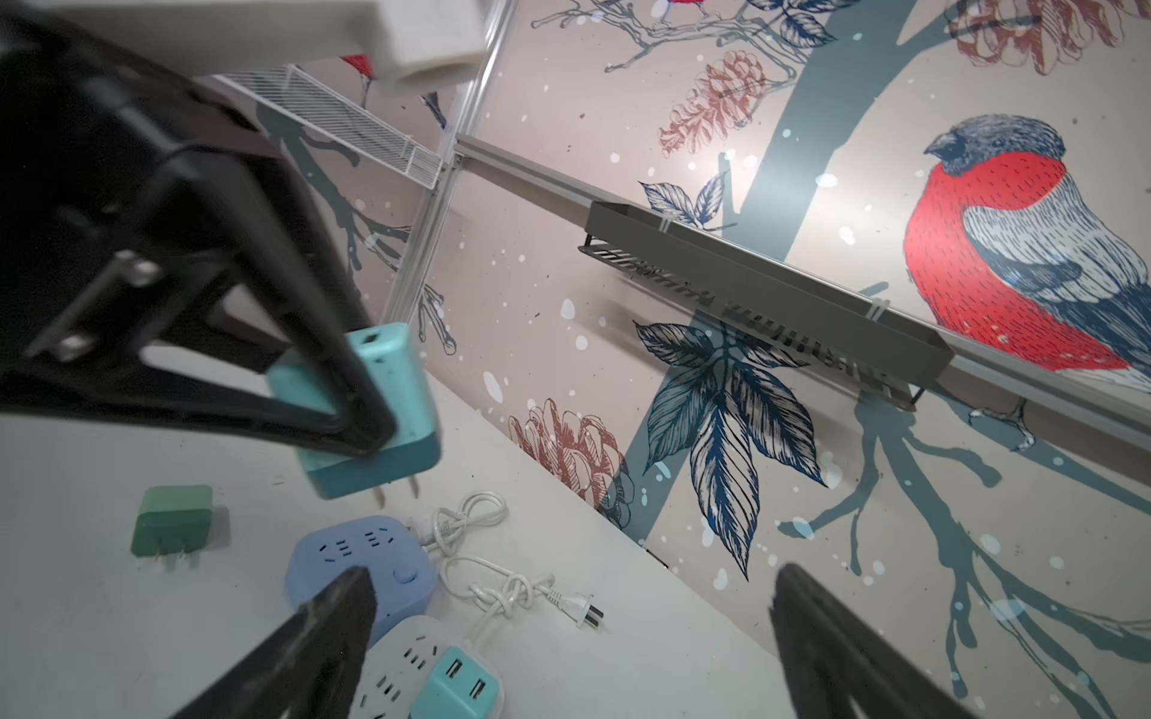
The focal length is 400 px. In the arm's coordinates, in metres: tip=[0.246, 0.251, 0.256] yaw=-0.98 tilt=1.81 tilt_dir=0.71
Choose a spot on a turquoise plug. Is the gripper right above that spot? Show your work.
Turquoise plug: pixel (399, 373)
Spot straight below the gripper: below the picture
Offset right in the picture ≈ -0.063 m
Offset up in the picture ≈ 0.040 m
Picture right, in the arm's axes = (cos(yaw), sin(yaw)) = (cos(-0.98), sin(-0.98)) = (0.557, -0.830)
Picture up, in the arm's axes = (-sin(yaw), cos(yaw)) = (0.830, 0.557)
Move = offset right * picture right + offset up * picture up = -0.063 * (0.557, -0.830) + 0.040 * (0.830, 0.557) = (-0.002, 0.075) m
Target = tip + move = (0.246, 0.251) + (-0.002, 0.075) = (0.244, 0.326) m
Length of the move = sqrt((-0.002)^2 + 0.075^2) = 0.075 m
Lined up (within 0.02 m)? 0.075 >= 0.02, so no
